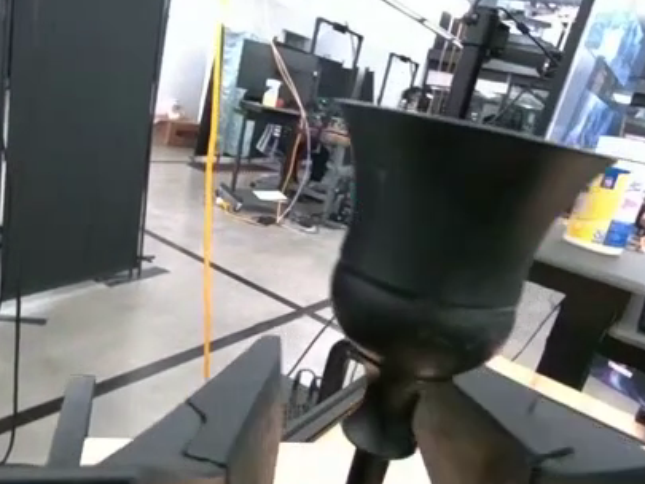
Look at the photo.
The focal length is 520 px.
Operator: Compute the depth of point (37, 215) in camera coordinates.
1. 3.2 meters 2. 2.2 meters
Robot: 2.
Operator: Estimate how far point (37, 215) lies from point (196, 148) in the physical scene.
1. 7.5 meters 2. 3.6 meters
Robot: 2.
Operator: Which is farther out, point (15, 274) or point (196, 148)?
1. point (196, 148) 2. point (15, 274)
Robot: 1.
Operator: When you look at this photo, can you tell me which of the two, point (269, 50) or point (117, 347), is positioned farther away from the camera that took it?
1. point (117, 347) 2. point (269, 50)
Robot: 2.
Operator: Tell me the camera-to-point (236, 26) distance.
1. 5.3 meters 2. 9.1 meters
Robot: 1.
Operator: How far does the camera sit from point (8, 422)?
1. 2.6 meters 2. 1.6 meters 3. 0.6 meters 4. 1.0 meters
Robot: 2.
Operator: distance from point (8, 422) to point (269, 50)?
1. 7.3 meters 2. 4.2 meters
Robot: 2.
